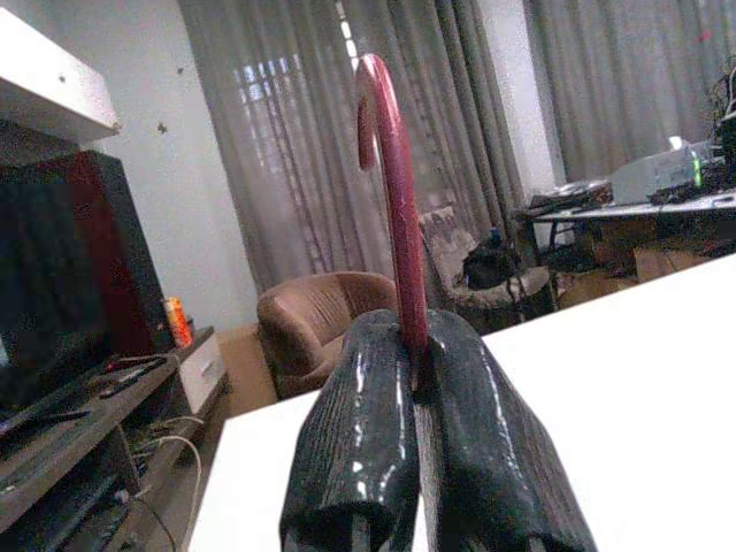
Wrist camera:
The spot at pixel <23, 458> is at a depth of 1.04m.
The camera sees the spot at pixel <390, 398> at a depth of 0.07m.
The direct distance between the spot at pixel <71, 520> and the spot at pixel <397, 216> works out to 1.24m.
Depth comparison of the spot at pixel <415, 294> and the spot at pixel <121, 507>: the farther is the spot at pixel <121, 507>.
